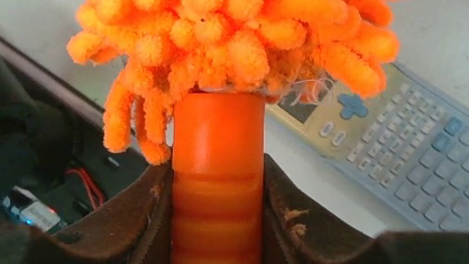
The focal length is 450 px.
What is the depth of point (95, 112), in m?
0.349
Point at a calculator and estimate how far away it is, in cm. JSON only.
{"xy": [431, 158], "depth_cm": 28.0}
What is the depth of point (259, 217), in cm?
11.4
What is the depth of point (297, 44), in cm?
9.9
